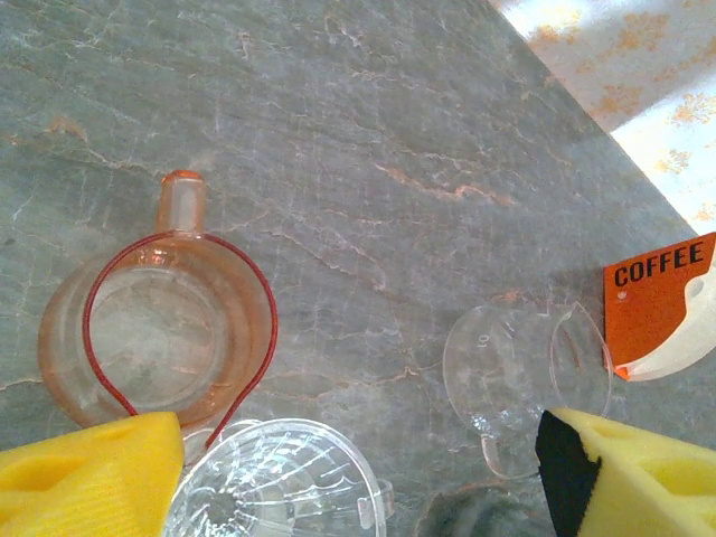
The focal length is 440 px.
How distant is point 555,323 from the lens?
18.15 inches

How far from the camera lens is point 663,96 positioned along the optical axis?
0.573 m

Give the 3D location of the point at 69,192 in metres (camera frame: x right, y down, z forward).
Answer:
(-0.154, -0.042, 0.237)

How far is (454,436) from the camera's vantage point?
0.352 meters

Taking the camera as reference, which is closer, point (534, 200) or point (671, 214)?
point (534, 200)

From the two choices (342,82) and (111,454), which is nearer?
(111,454)

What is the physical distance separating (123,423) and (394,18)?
1.450 feet

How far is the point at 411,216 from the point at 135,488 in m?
0.324

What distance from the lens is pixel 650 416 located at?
20.97 inches

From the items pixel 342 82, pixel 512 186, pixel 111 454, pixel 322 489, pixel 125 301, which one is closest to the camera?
pixel 111 454

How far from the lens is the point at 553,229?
49.9 cm

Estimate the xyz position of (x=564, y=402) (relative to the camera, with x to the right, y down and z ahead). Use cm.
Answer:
(21.5, 13.4, 44.2)

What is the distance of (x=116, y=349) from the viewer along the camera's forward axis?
23.4 cm

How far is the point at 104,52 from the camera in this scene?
263 millimetres

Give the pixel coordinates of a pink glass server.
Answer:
(158,324)

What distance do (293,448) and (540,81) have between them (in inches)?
21.68

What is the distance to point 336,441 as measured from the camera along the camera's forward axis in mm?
204

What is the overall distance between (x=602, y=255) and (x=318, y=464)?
48.6 cm
